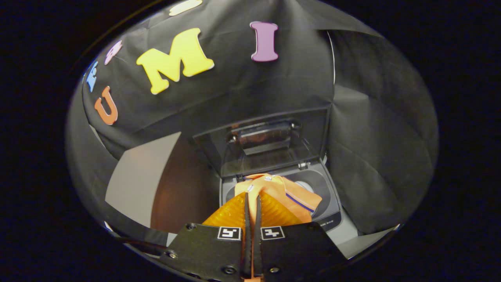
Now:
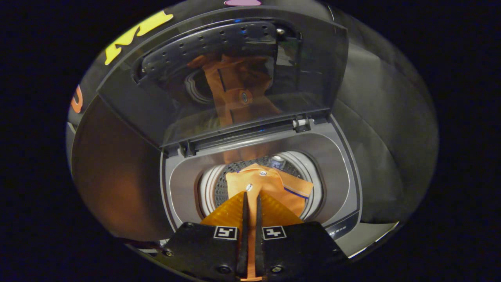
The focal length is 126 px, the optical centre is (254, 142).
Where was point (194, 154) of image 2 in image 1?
[244, 181]
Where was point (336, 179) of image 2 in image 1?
[323, 194]
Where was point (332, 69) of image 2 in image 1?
[318, 136]
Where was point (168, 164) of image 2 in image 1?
[224, 186]
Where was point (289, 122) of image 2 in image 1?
[296, 165]
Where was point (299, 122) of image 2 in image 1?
[301, 164]
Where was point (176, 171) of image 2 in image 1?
[229, 191]
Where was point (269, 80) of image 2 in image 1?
[287, 147]
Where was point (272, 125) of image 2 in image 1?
[287, 166]
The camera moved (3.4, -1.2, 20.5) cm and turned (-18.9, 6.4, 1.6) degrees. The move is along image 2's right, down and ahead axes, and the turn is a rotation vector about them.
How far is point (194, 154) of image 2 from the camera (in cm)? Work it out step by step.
In image 1: (244, 181)
Lens distortion: too large to triangulate
Depth by eye ≈ 21.7 cm
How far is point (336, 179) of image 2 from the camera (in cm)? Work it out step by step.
In image 1: (323, 194)
Lens distortion: too large to triangulate
Depth by eye ≈ 19.0 cm
